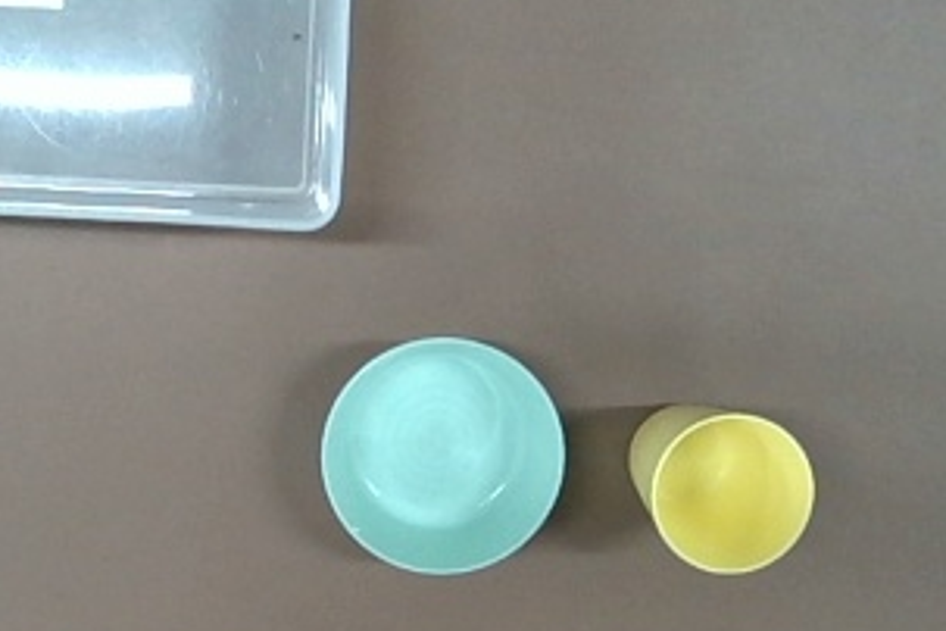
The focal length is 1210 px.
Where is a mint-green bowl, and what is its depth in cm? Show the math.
Position in the image: (441, 442)
Edge pixels: (323, 456), (563, 456)
Apparent size = 563 - 323 = 240 px
Real size ≈ 12.3 cm
Distance = focal length · real size / apparent size = 1210 · 12.3 / 240 = 62.0 cm
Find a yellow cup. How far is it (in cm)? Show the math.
Position in the image: (719, 479)
Edge pixels: (638, 490), (813, 490)
Apparent size = 813 - 638 = 175 px
Real size ≈ 8.1 cm
Distance = focal length · real size / apparent size = 1210 · 8.1 / 175 = 56.0 cm
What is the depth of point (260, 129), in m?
0.616
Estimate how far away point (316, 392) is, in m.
0.638
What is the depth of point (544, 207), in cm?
62.5
